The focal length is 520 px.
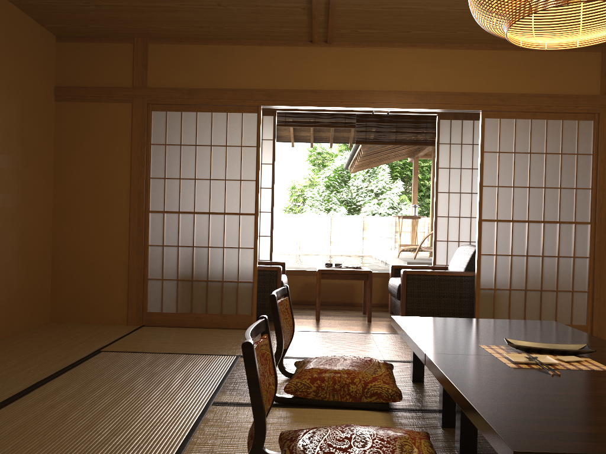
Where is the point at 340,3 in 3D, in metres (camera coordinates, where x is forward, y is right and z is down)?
(3.75, 0.27, -1.67)

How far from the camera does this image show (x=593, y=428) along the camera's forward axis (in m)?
1.40

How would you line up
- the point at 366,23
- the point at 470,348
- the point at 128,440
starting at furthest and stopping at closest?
the point at 366,23, the point at 470,348, the point at 128,440

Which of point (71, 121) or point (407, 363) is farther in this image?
point (71, 121)

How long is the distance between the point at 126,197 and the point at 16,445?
281 centimetres

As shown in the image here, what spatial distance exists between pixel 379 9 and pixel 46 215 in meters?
3.19

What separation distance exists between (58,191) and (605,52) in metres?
4.84

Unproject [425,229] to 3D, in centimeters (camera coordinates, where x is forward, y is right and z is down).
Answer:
(1222, 286, -20)

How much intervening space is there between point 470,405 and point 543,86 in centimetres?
374

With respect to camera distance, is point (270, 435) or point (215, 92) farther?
point (215, 92)

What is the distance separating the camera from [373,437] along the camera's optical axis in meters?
1.80

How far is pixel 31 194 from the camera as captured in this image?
4.24m

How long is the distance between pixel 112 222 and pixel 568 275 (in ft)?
21.4

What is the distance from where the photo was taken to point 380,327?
4.79m

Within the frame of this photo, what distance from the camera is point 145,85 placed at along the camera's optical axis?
454 centimetres

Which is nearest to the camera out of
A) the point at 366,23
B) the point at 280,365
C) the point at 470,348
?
the point at 470,348

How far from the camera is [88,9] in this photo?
3.98 meters

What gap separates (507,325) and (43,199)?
3.74m

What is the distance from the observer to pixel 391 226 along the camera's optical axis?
12.3 meters

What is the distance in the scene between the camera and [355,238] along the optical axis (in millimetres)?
12290

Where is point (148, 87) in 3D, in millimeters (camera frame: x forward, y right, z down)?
(4535, -1337, -1295)

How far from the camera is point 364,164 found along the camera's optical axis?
33.2 ft

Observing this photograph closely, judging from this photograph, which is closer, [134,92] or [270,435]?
[270,435]
